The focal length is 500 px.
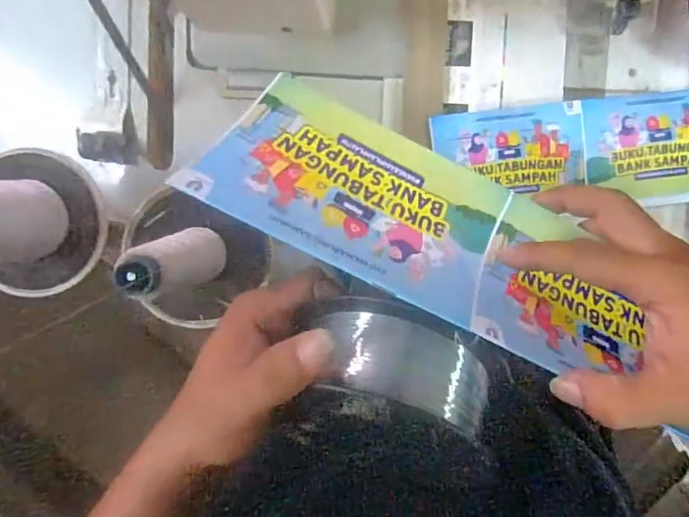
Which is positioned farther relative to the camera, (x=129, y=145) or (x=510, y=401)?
(x=129, y=145)

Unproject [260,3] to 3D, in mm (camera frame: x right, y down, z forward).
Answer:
(-77, -245, 483)

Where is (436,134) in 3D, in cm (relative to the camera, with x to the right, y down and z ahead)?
(9.6, -12.7, 49.4)

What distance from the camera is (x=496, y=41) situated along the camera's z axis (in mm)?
485

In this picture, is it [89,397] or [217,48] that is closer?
[217,48]

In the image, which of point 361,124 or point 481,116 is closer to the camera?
point 361,124

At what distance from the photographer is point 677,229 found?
48.0cm

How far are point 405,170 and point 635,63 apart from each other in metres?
0.349

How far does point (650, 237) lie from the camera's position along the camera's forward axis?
0.233m

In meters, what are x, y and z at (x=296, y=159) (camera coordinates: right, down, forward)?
(-0.024, -0.054, 0.274)

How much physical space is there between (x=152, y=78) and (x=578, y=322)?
0.472m

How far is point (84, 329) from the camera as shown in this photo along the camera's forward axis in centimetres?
75.2

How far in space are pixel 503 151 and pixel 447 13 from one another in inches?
5.87

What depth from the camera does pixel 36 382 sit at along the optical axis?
70.9 cm

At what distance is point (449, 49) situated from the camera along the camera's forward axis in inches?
19.34

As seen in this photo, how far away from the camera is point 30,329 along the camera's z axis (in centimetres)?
71.1

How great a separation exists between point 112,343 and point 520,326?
2.198ft

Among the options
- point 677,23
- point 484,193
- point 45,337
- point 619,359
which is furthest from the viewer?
point 45,337

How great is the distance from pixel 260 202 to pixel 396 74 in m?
0.317

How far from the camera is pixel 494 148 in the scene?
0.488 meters

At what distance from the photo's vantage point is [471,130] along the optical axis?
0.489 m

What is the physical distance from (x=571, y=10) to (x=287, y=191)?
39.8 centimetres

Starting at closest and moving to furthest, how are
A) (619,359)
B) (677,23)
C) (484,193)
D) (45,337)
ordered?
(619,359) → (484,193) → (677,23) → (45,337)
